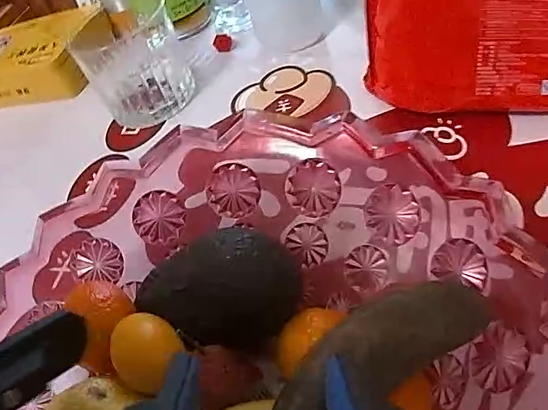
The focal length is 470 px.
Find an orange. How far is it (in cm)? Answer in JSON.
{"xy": [305, 329], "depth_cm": 20.1}
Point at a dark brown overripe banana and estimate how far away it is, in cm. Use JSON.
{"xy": [395, 336], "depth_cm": 15.7}
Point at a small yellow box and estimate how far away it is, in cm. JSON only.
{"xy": [28, 62], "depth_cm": 39.7}
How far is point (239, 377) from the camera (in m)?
0.191
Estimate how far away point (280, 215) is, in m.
0.245
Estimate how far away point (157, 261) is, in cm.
25.2
